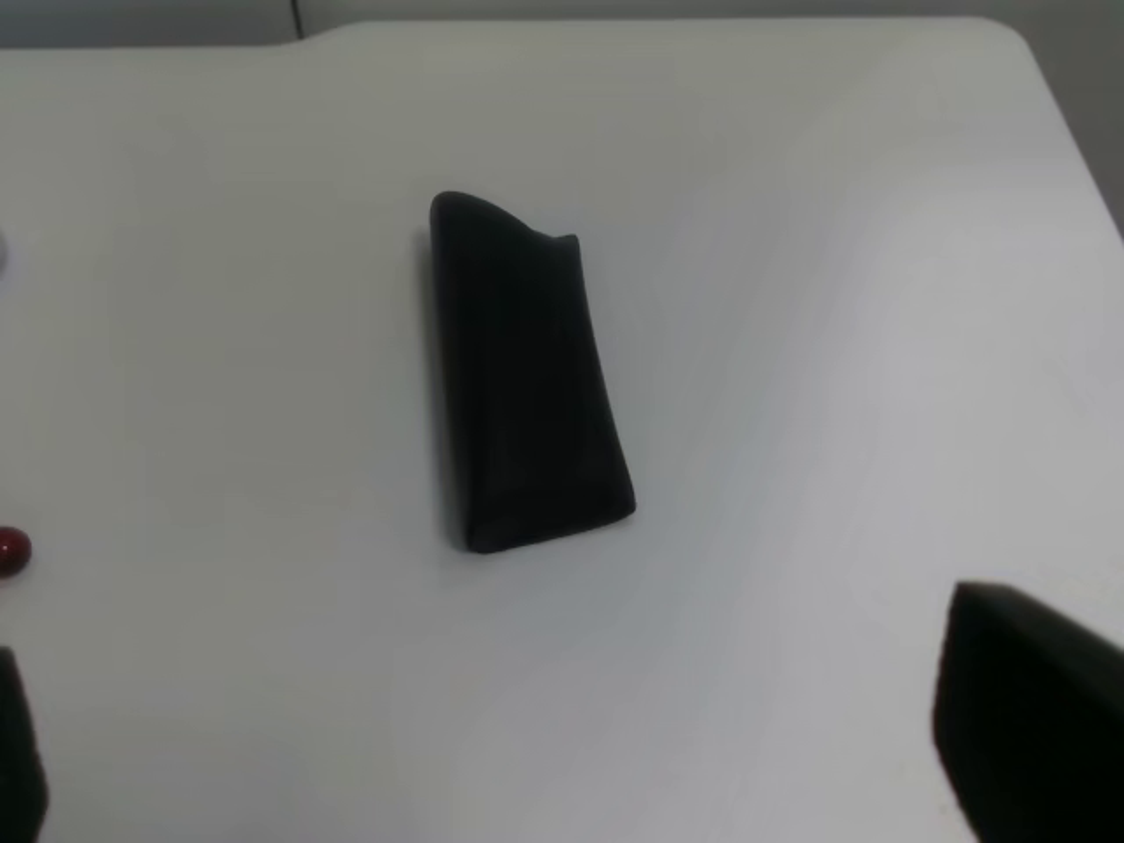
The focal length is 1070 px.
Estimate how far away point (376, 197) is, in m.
0.505
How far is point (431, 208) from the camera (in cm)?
48.1
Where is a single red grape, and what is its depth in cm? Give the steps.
Position in the image: (9, 550)
Endpoints: (15, 527), (15, 575)
Apparent span = 575 - 527 = 48 px
Real span ≈ 1.7 cm
Distance = focal length * real span / apparent span = 1070 * 1.7 / 48 = 37.9 cm
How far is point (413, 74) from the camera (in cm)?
55.7
